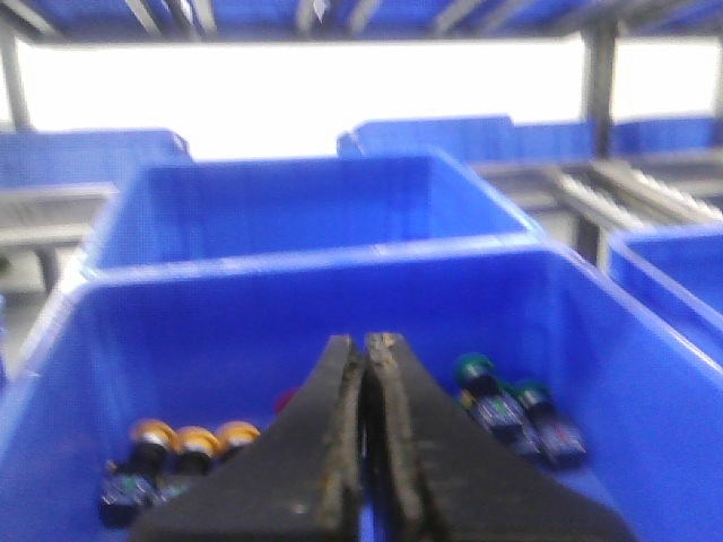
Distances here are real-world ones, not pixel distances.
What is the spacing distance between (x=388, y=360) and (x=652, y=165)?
140.0 centimetres

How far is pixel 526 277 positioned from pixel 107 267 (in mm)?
385

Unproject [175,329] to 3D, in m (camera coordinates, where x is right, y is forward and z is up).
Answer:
(-0.156, 0.463, -0.069)

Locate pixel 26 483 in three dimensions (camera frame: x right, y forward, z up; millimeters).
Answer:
(-185, 306, -131)

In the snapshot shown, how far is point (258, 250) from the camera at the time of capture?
0.79 metres

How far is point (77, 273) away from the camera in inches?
17.98

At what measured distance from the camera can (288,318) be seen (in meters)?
0.48

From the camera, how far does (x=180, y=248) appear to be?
769mm

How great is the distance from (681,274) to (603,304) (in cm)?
16.5

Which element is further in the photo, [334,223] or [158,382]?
[334,223]

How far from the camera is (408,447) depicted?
7.9 centimetres

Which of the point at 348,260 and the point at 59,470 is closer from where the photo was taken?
the point at 59,470

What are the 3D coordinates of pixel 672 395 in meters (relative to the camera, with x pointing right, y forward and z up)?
(0.208, 0.375, -0.101)

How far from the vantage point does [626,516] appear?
1.416ft

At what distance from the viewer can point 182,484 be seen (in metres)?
0.42

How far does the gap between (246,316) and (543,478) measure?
423 millimetres

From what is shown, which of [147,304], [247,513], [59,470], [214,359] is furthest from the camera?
[214,359]

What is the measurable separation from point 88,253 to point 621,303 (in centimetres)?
44.6

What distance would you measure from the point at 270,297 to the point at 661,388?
0.30m

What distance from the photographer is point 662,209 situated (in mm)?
1057

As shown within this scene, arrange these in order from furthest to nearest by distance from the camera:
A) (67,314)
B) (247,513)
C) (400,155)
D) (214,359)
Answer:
(400,155) > (214,359) > (67,314) > (247,513)

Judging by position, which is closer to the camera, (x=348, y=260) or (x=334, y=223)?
(x=348, y=260)

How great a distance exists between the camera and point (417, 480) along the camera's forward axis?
0.235 ft
